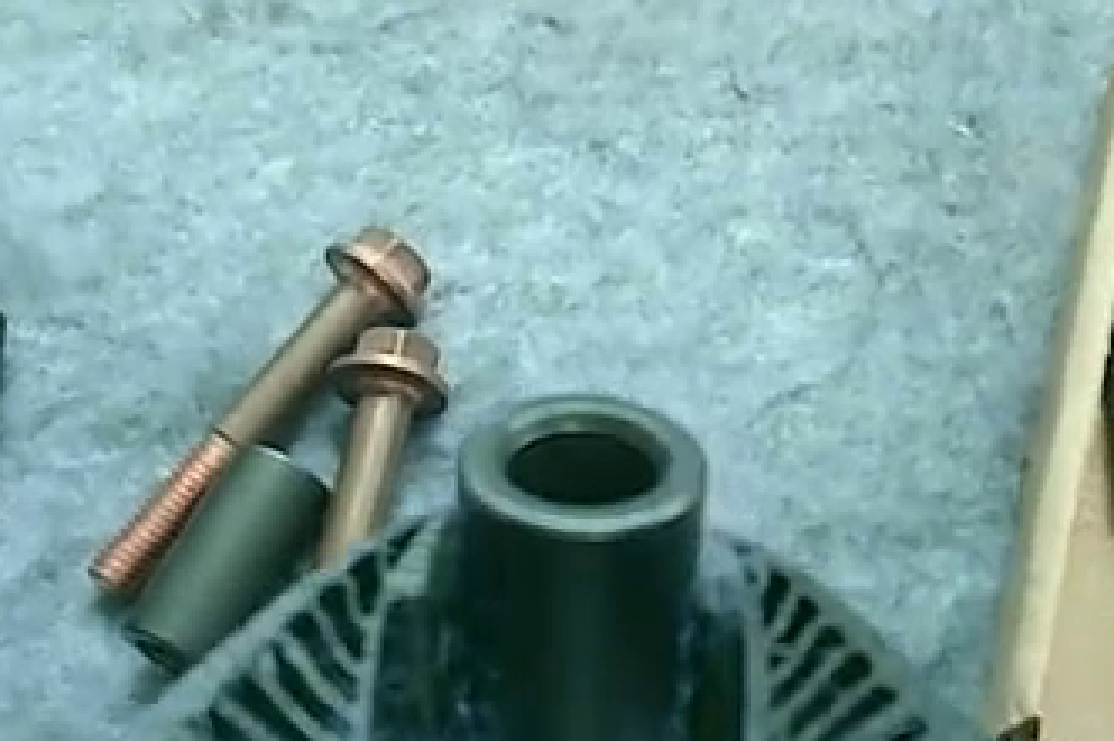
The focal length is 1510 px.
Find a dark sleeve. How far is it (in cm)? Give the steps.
Pixel: (573, 719)
Endpoints: (467, 638), (693, 641)
Apparent span = √((693 − 467)² + (641 − 638)²) = 226 px
Physical span ≈ 1.7 cm
Distance from the camera = focal length × physical span ÷ apparent span = 1510 × 1.7 ÷ 226 = 11.4 cm
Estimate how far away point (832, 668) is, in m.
0.105
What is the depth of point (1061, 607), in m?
0.234
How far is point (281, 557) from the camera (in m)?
0.237
